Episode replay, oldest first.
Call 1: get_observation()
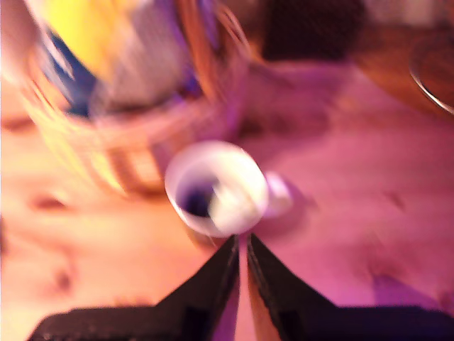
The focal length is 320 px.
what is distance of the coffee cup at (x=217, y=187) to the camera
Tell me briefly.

About 0.339 meters from the camera.

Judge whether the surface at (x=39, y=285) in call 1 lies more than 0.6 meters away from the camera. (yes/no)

No

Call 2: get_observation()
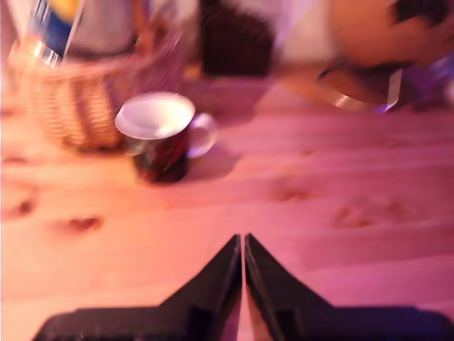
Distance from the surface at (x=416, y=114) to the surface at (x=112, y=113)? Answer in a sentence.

I'd say 0.504 meters.

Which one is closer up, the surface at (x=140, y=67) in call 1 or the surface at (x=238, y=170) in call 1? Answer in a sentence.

That's the surface at (x=140, y=67) in call 1.

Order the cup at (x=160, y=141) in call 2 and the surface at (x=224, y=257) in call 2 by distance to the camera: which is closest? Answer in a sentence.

The nearer one is the surface at (x=224, y=257) in call 2.

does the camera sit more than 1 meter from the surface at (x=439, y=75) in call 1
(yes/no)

No

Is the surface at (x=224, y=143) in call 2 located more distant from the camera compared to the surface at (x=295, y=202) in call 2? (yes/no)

Yes

